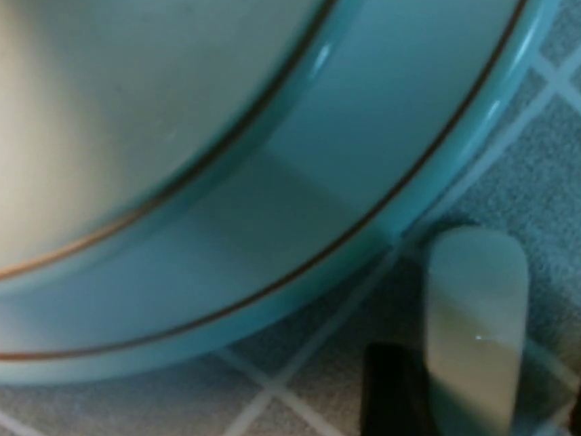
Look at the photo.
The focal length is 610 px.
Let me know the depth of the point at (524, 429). 122 mm
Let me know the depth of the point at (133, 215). 103 mm
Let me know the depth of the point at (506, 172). 111 mm
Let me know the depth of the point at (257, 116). 100 mm
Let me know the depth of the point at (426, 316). 108 mm
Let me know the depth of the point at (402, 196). 95 mm
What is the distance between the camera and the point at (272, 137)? 100 mm
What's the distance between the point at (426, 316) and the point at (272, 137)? 41 mm
